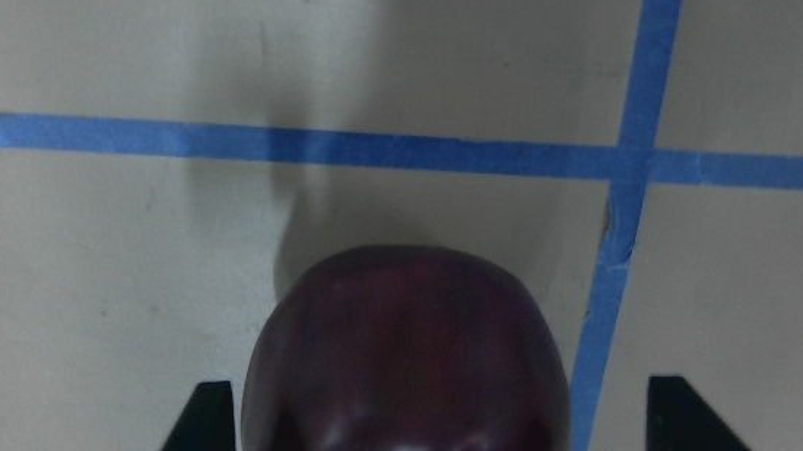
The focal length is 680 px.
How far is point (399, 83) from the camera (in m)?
0.176
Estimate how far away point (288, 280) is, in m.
0.196
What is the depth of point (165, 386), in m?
0.208
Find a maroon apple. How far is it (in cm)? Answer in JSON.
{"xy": [406, 374], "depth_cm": 13.4}
